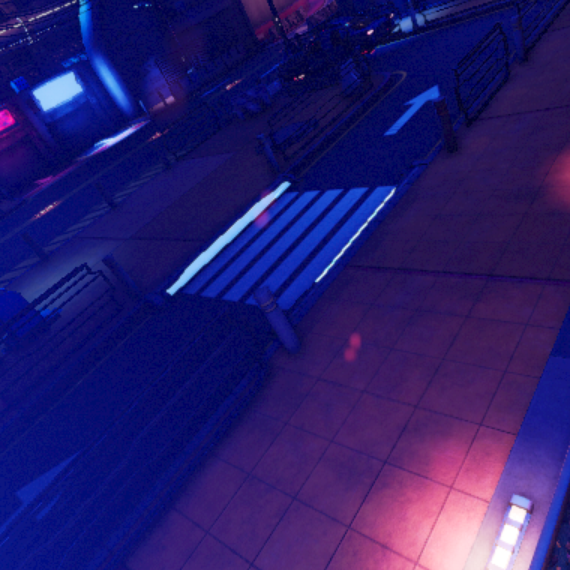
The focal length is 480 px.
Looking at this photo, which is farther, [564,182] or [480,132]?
[480,132]

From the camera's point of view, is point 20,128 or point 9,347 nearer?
point 9,347

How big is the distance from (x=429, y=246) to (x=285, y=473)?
13.1 ft

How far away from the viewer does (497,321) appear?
544 centimetres

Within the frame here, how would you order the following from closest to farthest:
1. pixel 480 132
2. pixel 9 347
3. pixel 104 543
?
pixel 104 543
pixel 480 132
pixel 9 347

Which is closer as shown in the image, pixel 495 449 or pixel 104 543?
pixel 495 449

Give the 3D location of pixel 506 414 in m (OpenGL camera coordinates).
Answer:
(2.14, -1.25, -4.49)

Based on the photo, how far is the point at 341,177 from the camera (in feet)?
37.1

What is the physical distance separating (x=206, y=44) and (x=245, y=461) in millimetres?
35720

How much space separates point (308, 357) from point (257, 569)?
8.72 feet

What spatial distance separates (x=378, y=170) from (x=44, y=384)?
26.5ft

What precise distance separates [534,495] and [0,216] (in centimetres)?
2916

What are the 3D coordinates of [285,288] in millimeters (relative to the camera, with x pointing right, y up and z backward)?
(45, -68, -8468)

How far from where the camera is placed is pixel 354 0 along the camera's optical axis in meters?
24.1

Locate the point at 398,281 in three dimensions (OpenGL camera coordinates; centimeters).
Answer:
(167, 5, -688)

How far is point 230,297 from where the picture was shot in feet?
29.9

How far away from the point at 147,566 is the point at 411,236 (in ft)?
18.7

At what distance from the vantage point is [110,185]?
2194 centimetres

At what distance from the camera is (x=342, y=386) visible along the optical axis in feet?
18.9

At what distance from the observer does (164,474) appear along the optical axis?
19.5ft

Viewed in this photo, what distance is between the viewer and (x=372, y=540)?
13.6ft

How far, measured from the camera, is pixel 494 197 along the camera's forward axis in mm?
7475

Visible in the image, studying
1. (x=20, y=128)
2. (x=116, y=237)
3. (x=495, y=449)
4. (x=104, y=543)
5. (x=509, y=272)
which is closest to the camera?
(x=495, y=449)
